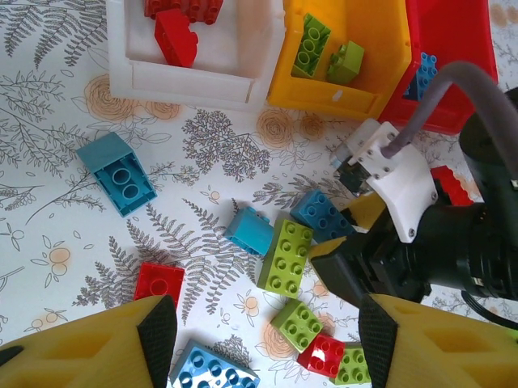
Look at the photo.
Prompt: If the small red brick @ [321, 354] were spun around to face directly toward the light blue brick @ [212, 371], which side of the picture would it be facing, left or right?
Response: left

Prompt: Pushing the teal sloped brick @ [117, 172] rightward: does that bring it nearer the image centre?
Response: yes

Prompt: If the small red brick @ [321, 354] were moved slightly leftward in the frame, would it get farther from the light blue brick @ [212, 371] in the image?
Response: no

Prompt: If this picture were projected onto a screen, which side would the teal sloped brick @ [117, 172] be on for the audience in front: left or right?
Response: left

